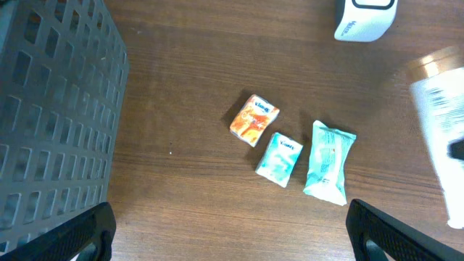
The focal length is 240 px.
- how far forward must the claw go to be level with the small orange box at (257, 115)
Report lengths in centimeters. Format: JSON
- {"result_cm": 29.6}
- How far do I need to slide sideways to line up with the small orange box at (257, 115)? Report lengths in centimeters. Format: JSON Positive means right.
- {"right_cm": 4.0}
